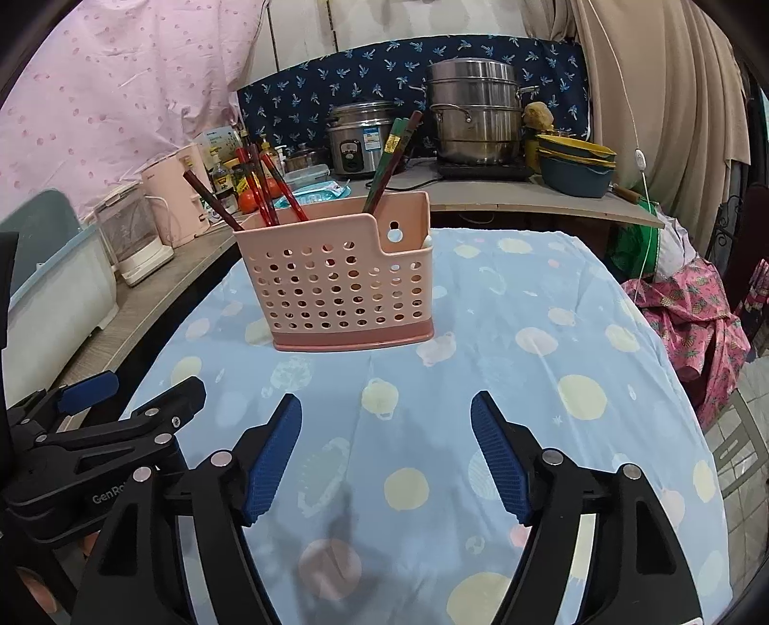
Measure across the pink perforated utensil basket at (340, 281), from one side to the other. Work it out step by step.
Physical span ≈ 15.9 cm
Opposite edges: (330, 201), (344, 350)
Span in pixels = √((344 − 330)² + (350 − 201)²) = 150 px
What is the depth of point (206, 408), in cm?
27.3
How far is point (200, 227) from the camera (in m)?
0.653
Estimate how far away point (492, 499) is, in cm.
18.2
